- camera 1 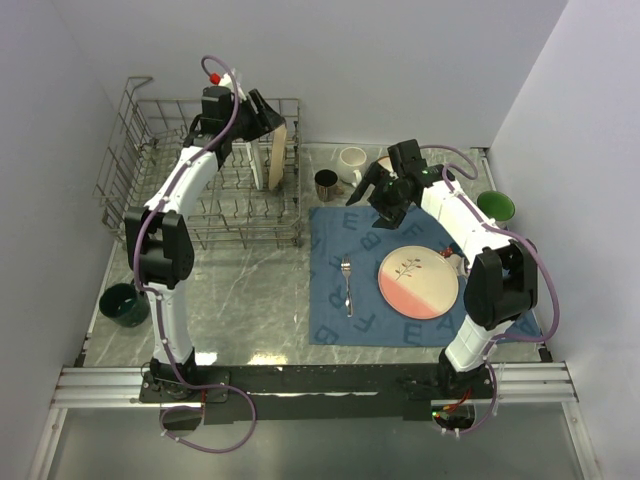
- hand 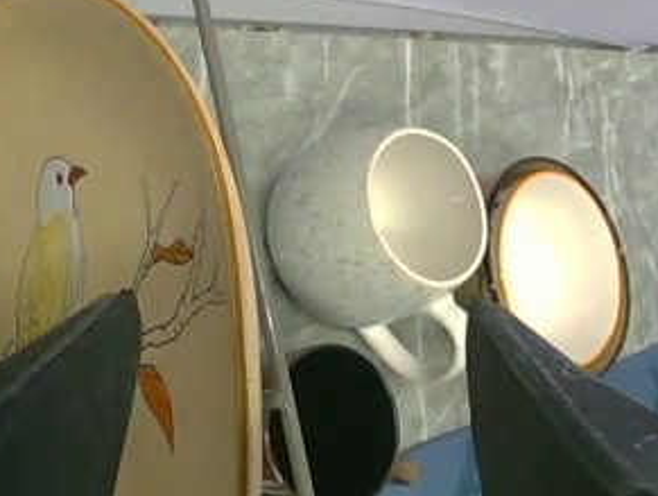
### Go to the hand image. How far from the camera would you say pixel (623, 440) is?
88 mm

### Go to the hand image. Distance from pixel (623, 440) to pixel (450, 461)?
429 mm

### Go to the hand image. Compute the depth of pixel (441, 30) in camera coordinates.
583 mm

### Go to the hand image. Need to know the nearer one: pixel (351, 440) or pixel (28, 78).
pixel (28, 78)

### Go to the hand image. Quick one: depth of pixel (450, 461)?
503 mm

